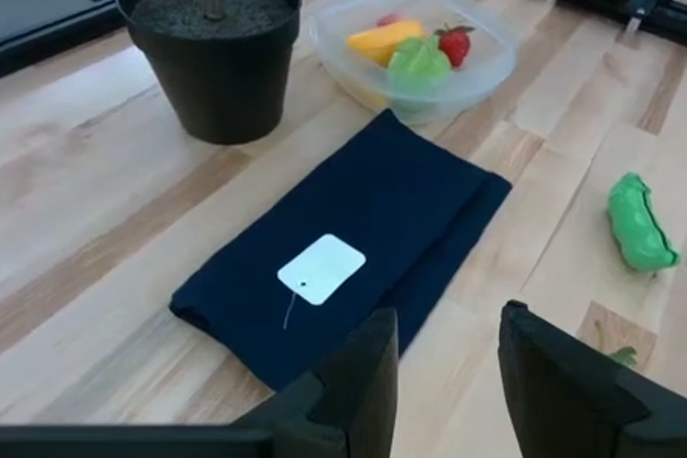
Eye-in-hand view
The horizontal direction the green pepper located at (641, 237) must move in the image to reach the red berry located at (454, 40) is left.
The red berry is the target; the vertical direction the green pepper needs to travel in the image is up.
